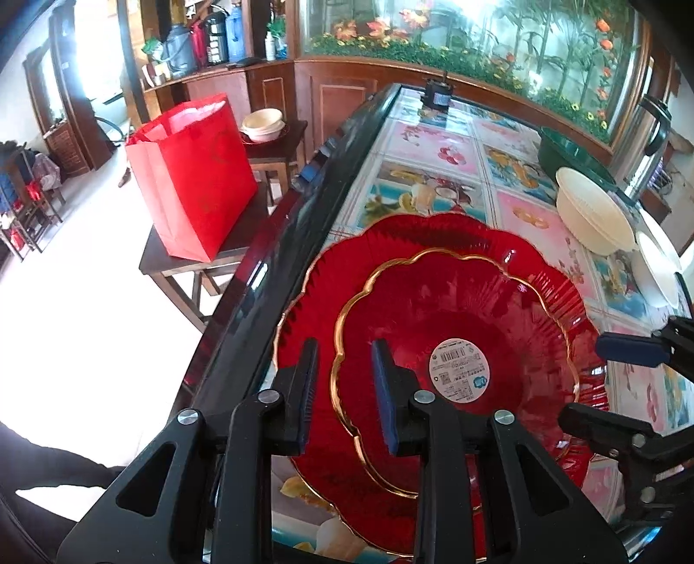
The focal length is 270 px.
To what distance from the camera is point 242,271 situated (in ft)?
0.649

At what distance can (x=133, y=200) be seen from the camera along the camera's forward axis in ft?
4.729

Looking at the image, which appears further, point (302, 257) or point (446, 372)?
point (302, 257)

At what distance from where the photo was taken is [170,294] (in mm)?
645

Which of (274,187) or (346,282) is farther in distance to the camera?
(274,187)

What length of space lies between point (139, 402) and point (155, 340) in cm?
27.3

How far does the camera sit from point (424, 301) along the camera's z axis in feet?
0.545

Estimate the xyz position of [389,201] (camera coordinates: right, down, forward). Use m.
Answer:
(0.043, -0.079, 0.245)

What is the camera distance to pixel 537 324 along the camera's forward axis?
14.9 centimetres

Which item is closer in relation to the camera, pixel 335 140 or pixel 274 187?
pixel 335 140

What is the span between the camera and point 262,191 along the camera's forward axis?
2.191 ft

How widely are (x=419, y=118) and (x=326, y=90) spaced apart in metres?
0.989

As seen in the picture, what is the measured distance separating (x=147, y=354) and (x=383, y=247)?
1108 mm

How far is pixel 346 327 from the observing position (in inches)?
5.49

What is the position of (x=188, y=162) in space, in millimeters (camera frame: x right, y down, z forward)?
(-259, -202, 358)

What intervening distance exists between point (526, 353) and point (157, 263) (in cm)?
71.1

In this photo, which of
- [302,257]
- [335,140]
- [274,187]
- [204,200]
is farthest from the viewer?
[274,187]

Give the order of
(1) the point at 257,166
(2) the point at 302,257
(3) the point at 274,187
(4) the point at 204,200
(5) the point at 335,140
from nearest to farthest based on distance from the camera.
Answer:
(2) the point at 302,257 < (5) the point at 335,140 < (4) the point at 204,200 < (1) the point at 257,166 < (3) the point at 274,187

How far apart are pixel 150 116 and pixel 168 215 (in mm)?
1636

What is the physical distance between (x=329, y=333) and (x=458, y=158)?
1.015 ft

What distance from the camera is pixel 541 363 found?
0.138 meters

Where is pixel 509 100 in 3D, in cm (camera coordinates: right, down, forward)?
(76.8, -85.2, 83.8)

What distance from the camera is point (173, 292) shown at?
2.104 feet
